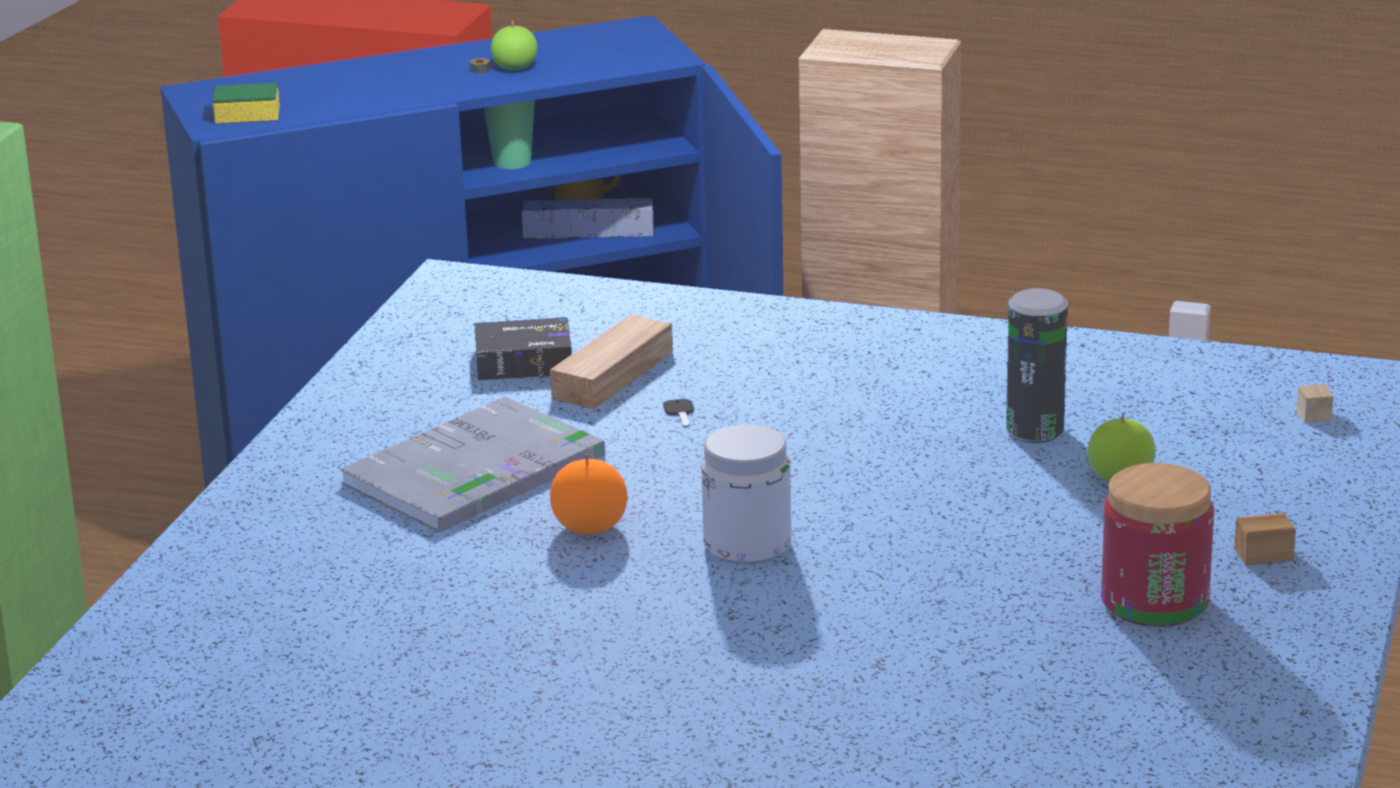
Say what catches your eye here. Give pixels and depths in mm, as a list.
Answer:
- block (1314, 403): 2770 mm
- box (521, 347): 2899 mm

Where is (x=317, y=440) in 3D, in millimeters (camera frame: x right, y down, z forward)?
(-353, 43, 2799)

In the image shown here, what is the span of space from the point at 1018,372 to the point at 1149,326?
95.21 inches

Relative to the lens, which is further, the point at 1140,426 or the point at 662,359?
the point at 662,359

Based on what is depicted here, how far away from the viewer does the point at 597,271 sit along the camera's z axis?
4668 mm

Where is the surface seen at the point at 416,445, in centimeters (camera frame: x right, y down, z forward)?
(-25.7, 4.7, 275.3)

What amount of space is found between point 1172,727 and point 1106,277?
301.4 cm

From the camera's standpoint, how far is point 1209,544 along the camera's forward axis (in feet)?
8.018

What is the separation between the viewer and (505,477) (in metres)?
2.692

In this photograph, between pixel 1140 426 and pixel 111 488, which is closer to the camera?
pixel 1140 426

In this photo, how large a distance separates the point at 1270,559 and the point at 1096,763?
1.141 feet

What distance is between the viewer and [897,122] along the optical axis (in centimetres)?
407.1

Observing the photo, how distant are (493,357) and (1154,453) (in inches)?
25.39

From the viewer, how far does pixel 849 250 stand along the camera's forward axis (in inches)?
164.39

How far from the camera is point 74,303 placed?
5.300m

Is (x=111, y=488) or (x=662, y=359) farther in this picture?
(x=111, y=488)

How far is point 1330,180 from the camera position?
565.1cm

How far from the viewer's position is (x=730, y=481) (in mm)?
2532
